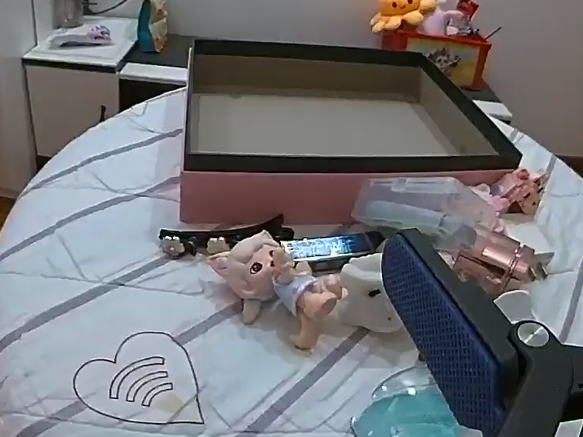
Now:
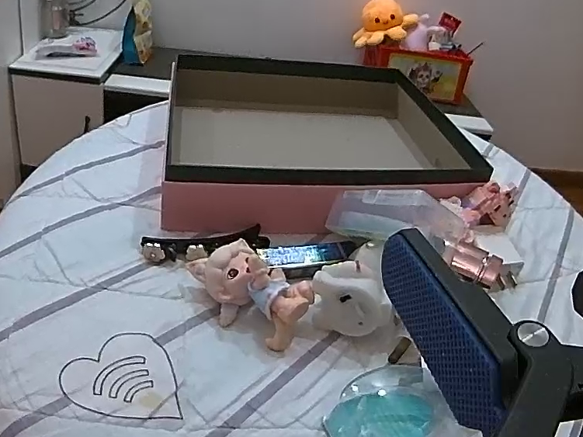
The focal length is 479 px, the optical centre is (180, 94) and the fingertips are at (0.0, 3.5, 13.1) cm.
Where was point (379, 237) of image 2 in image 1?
[406, 227]
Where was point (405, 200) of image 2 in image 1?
[436, 188]
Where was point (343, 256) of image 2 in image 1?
[371, 248]
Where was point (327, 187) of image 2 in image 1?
[352, 175]
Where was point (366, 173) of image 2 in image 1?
[391, 160]
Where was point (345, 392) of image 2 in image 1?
[375, 392]
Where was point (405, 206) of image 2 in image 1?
[436, 194]
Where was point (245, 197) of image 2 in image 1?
[267, 186]
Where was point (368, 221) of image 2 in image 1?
[396, 210]
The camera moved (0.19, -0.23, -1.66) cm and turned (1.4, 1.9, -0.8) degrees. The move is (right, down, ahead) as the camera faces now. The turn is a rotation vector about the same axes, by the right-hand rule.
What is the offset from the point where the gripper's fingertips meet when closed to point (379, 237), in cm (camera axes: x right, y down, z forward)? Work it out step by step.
Match in image 1: (406, 227)
Lens distortion: too large to triangulate
Depth by eye ~ 28.7 cm
Right of the camera ~ 13.2 cm
Down from the camera ~ 9.4 cm
From the fingertips = (right, down, depth) - fingertips = (13.2, 9.4, 28.7) - (0.0, 3.5, 13.1) = (13.2, 5.9, 15.6) cm
If I closed now, would that point be between the fingertips? no
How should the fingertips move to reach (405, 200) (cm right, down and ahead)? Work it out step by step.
Match in image 1: (436, 188)
Lens distortion: too large to triangulate
Depth by eye ~ 27.3 cm
Right of the camera ~ 14.2 cm
Down from the camera ~ 6.7 cm
From the fingertips = (right, down, depth) - fingertips = (14.2, 6.7, 27.3) - (0.0, 3.5, 13.1) = (14.2, 3.2, 14.2) cm
If I closed now, would that point be between the fingertips? no
